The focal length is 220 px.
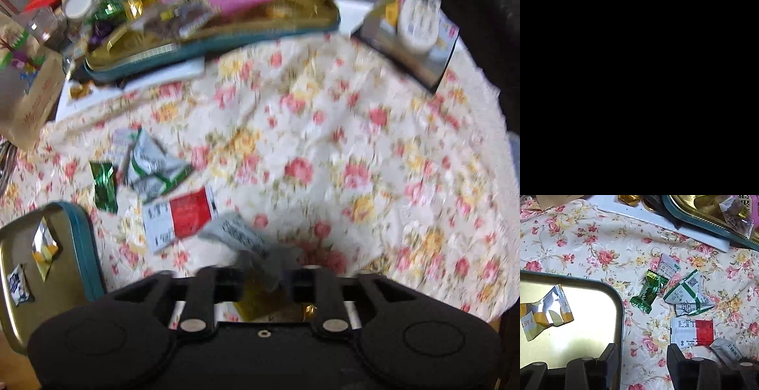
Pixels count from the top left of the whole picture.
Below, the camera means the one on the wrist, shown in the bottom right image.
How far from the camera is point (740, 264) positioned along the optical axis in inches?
14.41

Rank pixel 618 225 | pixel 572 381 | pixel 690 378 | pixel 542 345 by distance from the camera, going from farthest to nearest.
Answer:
1. pixel 618 225
2. pixel 542 345
3. pixel 690 378
4. pixel 572 381

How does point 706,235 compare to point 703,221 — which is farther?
point 706,235

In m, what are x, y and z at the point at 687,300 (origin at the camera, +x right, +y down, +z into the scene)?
(0.066, 0.011, 0.307)

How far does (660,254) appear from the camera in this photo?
34.8cm

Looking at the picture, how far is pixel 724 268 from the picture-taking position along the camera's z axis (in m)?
0.367

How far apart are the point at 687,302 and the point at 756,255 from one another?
0.179 meters

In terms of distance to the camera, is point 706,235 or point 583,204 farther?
point 706,235

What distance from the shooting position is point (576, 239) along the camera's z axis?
1.022 feet

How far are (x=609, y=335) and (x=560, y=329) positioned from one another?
0.220 ft

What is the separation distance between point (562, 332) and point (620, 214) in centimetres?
19.3

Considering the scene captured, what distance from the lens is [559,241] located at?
309mm

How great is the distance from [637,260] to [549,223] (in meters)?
0.142

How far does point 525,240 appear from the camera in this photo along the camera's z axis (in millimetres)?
290

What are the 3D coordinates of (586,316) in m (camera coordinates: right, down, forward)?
(-0.072, 0.033, 0.300)

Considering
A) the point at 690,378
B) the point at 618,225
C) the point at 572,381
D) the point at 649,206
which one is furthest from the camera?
the point at 649,206

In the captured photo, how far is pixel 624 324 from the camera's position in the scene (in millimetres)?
313

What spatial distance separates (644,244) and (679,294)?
96 millimetres

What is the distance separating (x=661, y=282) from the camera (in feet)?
1.028

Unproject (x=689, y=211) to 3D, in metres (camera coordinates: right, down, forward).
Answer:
(0.073, -0.119, 0.309)

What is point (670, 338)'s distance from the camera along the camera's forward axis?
32.2 centimetres

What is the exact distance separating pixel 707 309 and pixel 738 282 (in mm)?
84

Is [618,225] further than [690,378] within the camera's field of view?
Yes
